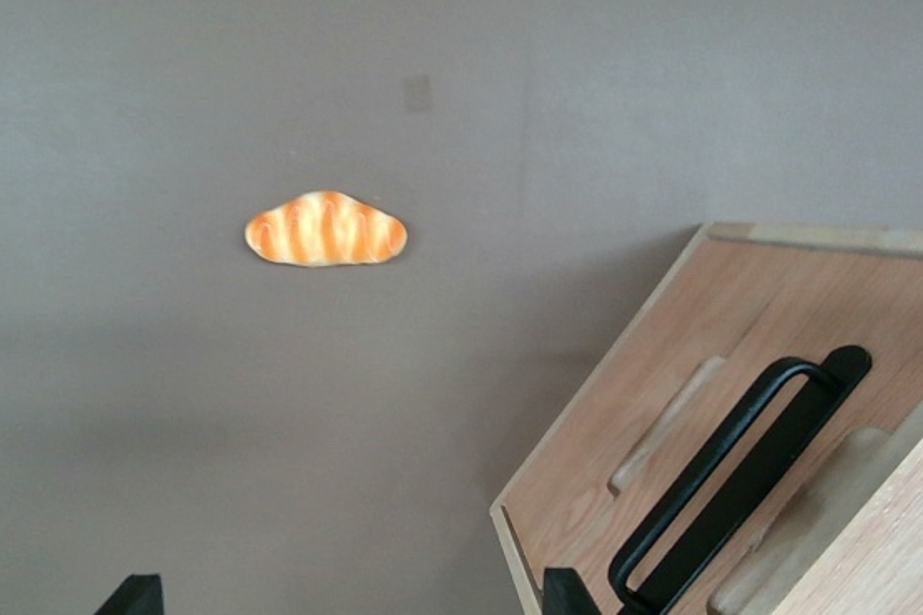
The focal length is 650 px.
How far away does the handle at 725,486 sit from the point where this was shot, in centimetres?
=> 35.9 centimetres
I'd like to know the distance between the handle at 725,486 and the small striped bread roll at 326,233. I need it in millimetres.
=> 345 millimetres
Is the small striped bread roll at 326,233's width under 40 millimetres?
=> No
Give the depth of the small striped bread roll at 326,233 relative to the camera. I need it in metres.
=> 0.534 metres
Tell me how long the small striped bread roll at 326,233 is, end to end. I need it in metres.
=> 0.133 metres
